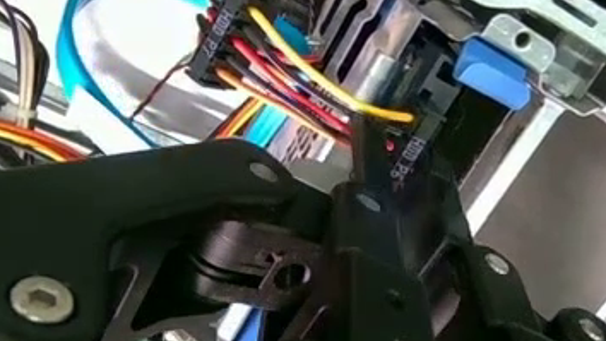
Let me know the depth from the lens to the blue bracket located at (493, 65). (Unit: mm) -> 143 mm or so.
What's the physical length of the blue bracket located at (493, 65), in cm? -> It's 1.8 cm long.
